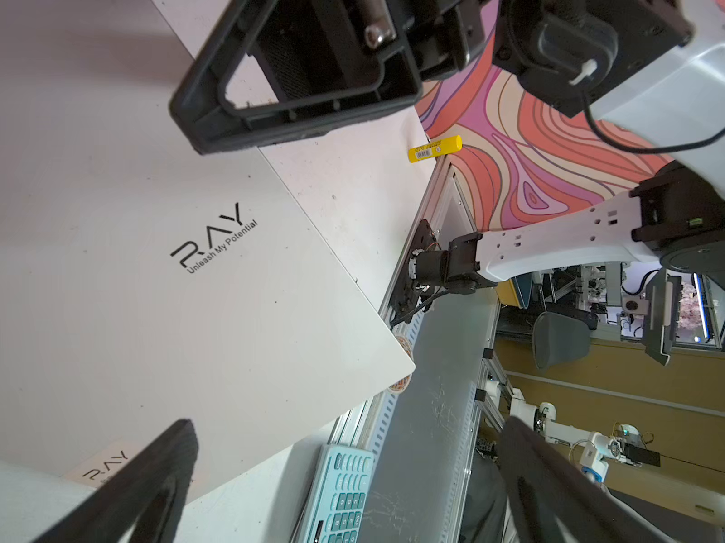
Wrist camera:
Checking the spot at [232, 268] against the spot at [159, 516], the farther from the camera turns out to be the spot at [232, 268].
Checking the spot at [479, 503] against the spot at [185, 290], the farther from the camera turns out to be the spot at [479, 503].
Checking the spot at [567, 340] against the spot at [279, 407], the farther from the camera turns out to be the spot at [567, 340].
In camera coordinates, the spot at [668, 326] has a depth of 0.65 m.
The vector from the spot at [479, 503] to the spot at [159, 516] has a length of 1.03 m.
